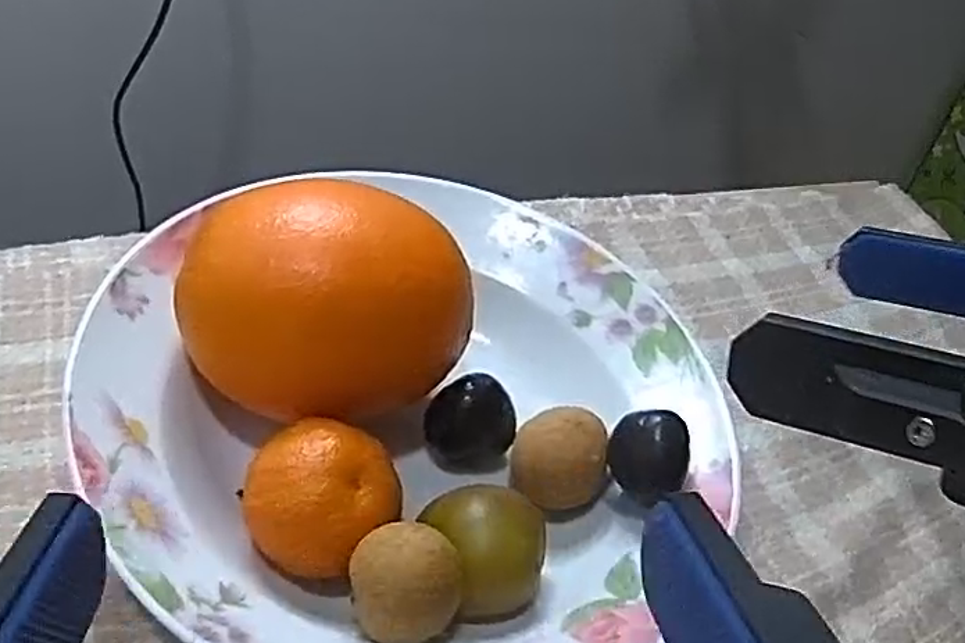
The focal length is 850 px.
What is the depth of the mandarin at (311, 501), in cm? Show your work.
Actual size ~ 3.8 cm
Endpoints: (262, 557), (371, 435)
Apparent size = sqrt((371 - 262)**2 + (557 - 435)**2) = 164 px
Distance from the camera = focal length * actual size / apparent size = 850 * 3.8 / 164 = 19.7 cm
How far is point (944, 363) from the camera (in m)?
0.119
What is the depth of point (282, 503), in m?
0.182
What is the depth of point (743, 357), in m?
0.142
